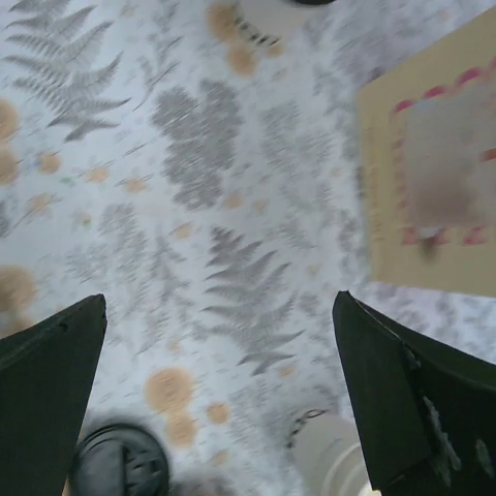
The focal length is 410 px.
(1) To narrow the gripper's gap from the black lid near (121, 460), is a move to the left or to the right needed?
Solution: left
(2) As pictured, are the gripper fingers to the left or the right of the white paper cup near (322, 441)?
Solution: left
